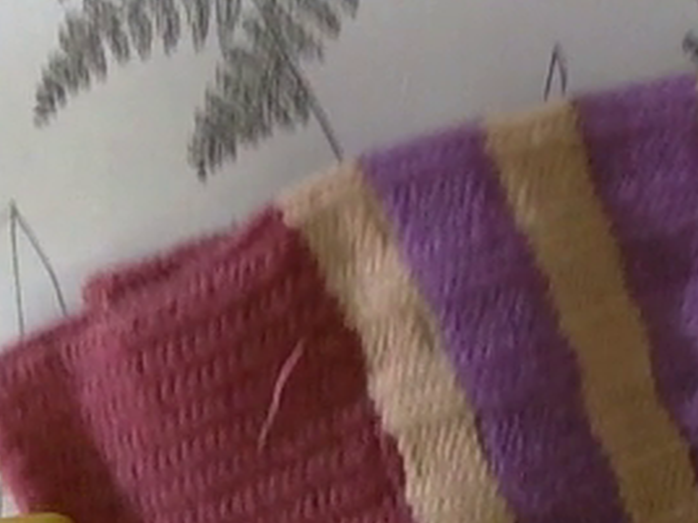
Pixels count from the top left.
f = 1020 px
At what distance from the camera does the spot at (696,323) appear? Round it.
10 cm
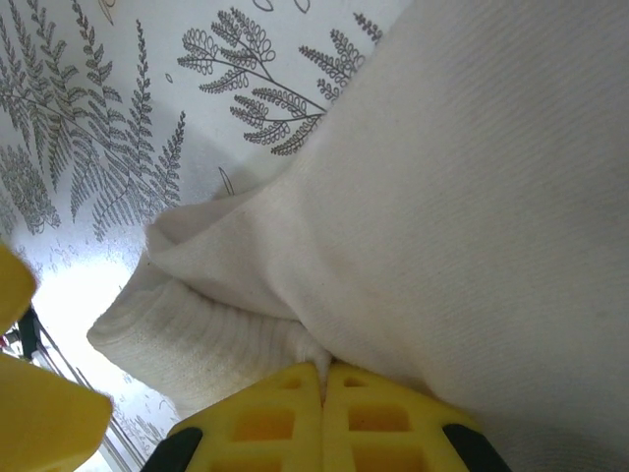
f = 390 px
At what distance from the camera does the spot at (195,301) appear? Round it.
10 cm
